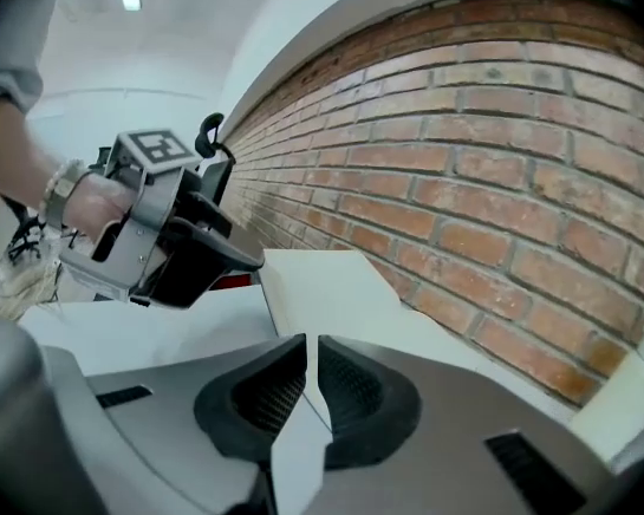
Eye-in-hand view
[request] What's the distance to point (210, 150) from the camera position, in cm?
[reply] Close to 59.8 cm.
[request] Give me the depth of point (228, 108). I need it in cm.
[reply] Estimated at 117.6 cm.
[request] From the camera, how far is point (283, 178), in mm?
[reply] It's roughly 709 mm from the lens.
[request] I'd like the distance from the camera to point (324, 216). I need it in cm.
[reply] Close to 51.4 cm.
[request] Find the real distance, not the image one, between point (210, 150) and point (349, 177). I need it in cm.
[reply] Looks like 62.4 cm.
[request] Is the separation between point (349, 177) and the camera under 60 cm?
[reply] yes
